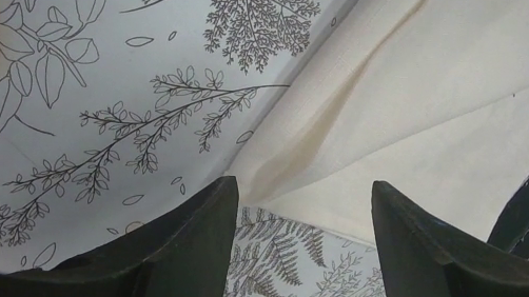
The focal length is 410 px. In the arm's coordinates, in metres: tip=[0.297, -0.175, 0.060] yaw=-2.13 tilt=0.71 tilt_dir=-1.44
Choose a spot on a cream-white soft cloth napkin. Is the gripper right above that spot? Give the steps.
Cream-white soft cloth napkin: at (458, 66)
Where the gripper would land: (255, 150)
Offset right in the picture ≈ 0.125 m
Offset up in the picture ≈ 0.018 m
Picture right, in the arm's axes = (cos(yaw), sin(yaw)) = (cos(-2.13), sin(-2.13)) = (-0.531, -0.848)
Picture up, in the arm's axes = (-sin(yaw), cos(yaw)) = (0.848, -0.531)
Move = offset right × picture right + offset up × picture up = 0.125 × (-0.531, -0.848) + 0.018 × (0.848, -0.531) = (-0.051, -0.116) m
Target = tip + move = (0.297, -0.175) + (-0.051, -0.116) = (0.246, -0.291) m
Distance to move = √((-0.051)² + (-0.116)²) = 0.127 m
Lined up (within 0.02 m)? 0.127 ≥ 0.02, so no
